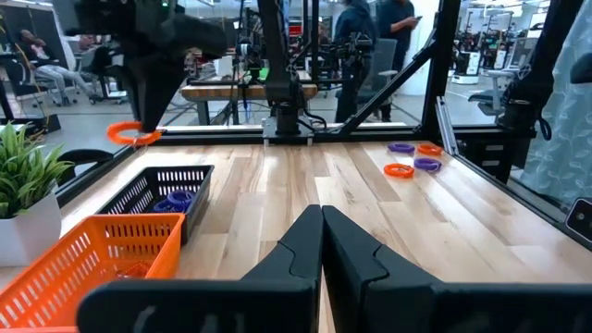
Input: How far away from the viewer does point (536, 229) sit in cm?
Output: 41 cm
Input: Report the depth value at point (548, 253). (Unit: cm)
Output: 36 cm
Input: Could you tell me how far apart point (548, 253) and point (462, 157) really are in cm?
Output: 32 cm
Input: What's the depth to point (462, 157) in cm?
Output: 65 cm
